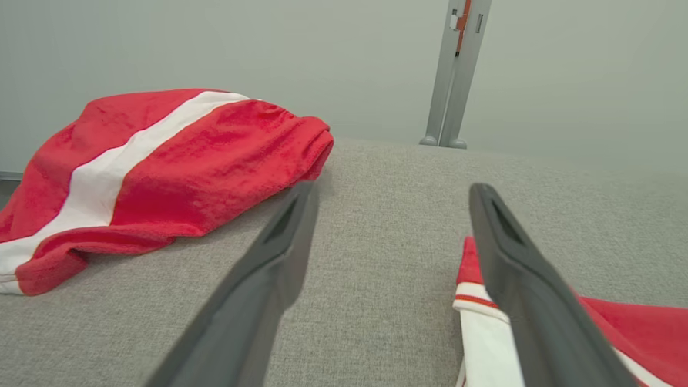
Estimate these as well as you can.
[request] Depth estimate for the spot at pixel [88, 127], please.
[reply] The range from the camera to the spot at pixel [88, 127] is 32.2 centimeters.
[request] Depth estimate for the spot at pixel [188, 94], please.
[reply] The range from the camera to the spot at pixel [188, 94] is 35.1 centimeters.
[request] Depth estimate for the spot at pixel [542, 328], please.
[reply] The range from the camera to the spot at pixel [542, 328] is 6.4 centimeters.
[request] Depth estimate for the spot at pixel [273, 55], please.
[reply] The range from the camera to the spot at pixel [273, 55] is 74.7 centimeters.
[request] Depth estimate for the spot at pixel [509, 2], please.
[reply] The range from the camera to the spot at pixel [509, 2] is 66.0 centimeters.
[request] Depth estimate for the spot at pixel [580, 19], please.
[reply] The range from the camera to the spot at pixel [580, 19] is 66.2 centimeters.
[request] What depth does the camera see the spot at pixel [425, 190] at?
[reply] The estimated depth of the spot at pixel [425, 190] from the camera is 37.9 centimeters.
